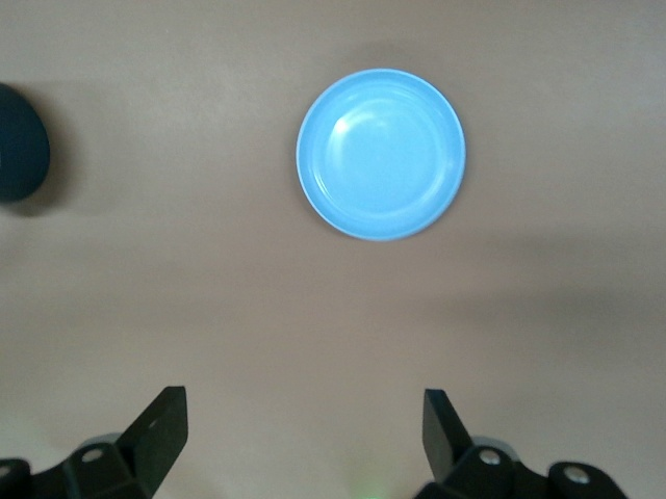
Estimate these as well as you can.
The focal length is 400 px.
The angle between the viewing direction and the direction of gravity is 15°.
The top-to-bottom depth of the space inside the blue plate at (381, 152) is 0.6in.
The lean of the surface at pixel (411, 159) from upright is 88°.
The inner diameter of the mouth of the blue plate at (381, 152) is 7.2in.
